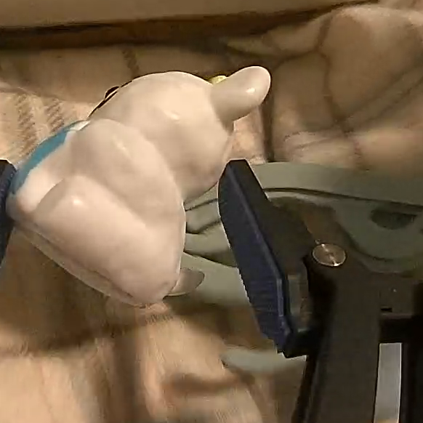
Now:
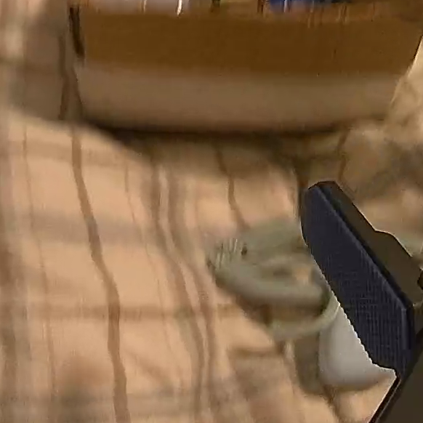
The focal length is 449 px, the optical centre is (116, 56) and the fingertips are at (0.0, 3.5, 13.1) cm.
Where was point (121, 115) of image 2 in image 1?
out of view
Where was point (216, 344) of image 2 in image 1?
[137, 376]
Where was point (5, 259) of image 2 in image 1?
out of view
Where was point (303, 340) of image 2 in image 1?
[284, 373]
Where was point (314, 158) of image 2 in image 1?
[283, 61]
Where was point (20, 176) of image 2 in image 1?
out of view
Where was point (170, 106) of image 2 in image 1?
out of view
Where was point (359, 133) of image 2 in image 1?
[349, 18]
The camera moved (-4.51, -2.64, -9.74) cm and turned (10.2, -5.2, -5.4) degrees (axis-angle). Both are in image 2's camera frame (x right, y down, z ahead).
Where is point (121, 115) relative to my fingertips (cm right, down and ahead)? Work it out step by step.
Same point in image 1: out of view, so can't triangulate
Estimated depth ≈ 28.5 cm
Right of the camera = (x - centre x) * depth / focal length = (121 - 116) * 28.5 / 449 = 0.3 cm
Down from the camera = (y - centre y) * depth / focal length = (115 - 56) * 28.5 / 449 = 3.7 cm
Offset = (right, down, depth) - fingertips = (0.3, 3.7, 28.5) - (0.0, 3.5, 13.1) = (0.3, 0.2, 15.4) cm
If I closed now, would that point be between the fingertips? no
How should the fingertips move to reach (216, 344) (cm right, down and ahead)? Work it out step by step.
Same point in image 1: (137, 376)
Lens distortion: noticeable, but triangulation still works here
Without the rotation = (137, 376) rotated by (-10.2, 5.2, 5.4) degrees = (145, 521)
Parallax in y = 521 - 344 = 177 px
Pixels from centre = 521 - 56 = 465 px
Depth = (focal length * move down - pixels from centre * move ahead) / parallax = (449 * (-2.64) - 465 * (-9.74)) / 177 = (-1185.36 - (-4529.1)) / 177 = 3343.74 / 177 = 18.9 cm
Right of the camera ≈ 5.0 cm
Down from the camera ≈ 14.6 cm
Offset = (right, down, depth) - fingertips = (5.0, 14.6, 18.9) - (0.0, 3.5, 13.1) = (5.0, 11.1, 5.8) cm
If I closed now, would that point be between the fingertips? no
